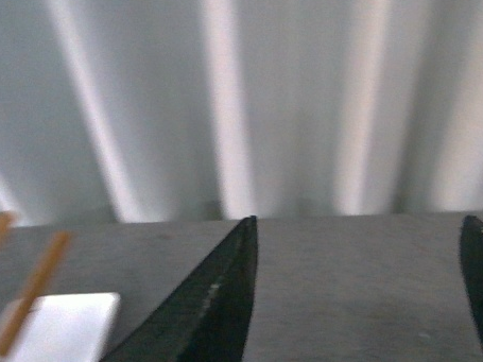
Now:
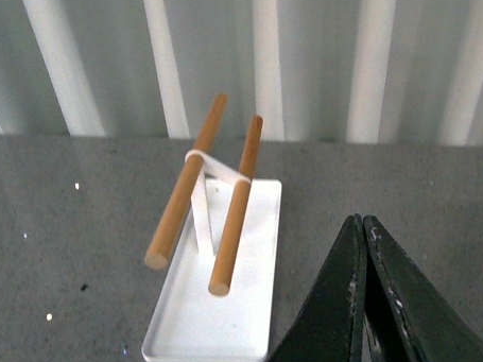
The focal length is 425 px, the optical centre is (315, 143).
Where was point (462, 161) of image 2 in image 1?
[351, 239]
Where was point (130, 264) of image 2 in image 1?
out of view
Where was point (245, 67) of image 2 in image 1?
[83, 141]
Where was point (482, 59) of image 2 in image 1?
[362, 127]
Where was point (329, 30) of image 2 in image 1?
[176, 97]
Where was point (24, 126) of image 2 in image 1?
out of view
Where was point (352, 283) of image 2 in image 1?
on the gripper
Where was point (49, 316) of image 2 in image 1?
out of view
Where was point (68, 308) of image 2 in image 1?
out of view
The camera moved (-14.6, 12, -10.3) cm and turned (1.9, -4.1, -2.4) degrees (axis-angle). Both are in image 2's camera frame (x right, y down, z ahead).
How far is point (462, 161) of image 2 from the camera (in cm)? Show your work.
Same point in image 1: (351, 239)
Lens distortion: small
With the camera's turn undone = (351, 239) rotated by (-1.9, 4.1, 2.4) degrees = (378, 257)
Shift in y = 257 - 161 = 96 px
Pixels from centre = 257 - 143 = 114 px
Depth = (focal length * move down - pixels from centre * move ahead) / shift = (425 * 12 - 114 * (-10.3)) / 96 = (5100 - (-1174.2)) / 96 = 6274.2 / 96 = 65.4 cm
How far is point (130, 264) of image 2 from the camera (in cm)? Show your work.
Same point in image 1: out of view, so can't triangulate
Depth ≈ 45.4 cm
